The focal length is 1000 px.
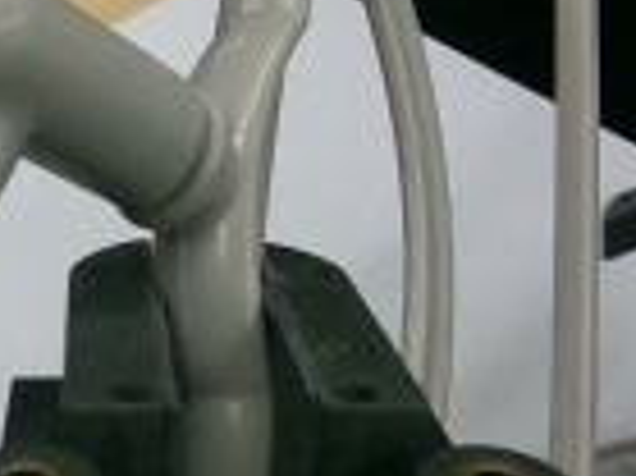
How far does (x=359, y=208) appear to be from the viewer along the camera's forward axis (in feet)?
1.805

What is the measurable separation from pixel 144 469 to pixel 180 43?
56.9 cm

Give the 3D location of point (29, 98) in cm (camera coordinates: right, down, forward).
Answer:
(-2.3, -1.1, 7.5)

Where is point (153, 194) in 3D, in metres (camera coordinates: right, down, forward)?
(-0.015, -0.004, 0.091)

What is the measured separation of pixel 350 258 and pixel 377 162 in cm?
8.5

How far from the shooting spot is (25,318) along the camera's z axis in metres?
0.437

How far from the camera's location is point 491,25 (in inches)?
46.59

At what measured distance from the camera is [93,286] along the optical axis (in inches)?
3.86

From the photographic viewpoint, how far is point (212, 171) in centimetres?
9.4

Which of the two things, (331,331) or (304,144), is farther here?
(304,144)

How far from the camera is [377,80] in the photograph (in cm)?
64.3

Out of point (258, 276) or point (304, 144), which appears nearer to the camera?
point (258, 276)

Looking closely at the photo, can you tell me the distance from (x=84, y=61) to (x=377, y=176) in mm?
499

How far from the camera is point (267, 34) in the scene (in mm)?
109

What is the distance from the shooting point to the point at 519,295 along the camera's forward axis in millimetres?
531

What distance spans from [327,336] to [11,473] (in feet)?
0.109

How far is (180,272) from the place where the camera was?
9.5 centimetres

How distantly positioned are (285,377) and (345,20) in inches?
24.37

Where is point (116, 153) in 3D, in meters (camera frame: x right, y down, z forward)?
(-0.018, -0.007, 0.085)

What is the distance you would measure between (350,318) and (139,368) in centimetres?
2.2
